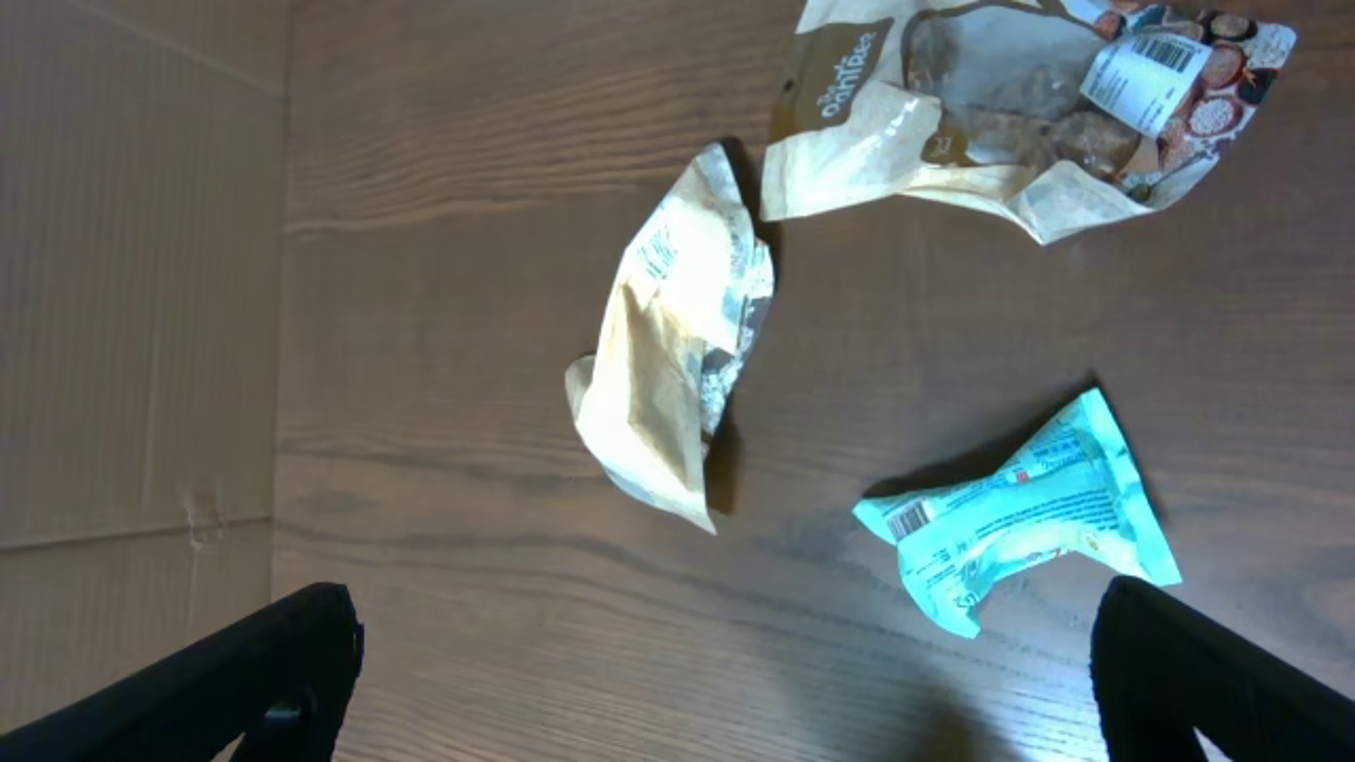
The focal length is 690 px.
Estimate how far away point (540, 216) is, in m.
0.483
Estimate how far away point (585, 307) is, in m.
0.464
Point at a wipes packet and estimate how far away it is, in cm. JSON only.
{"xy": [646, 390], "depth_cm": 37.8}
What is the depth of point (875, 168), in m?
0.347
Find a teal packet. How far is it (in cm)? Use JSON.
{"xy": [1061, 504], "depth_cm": 29.8}
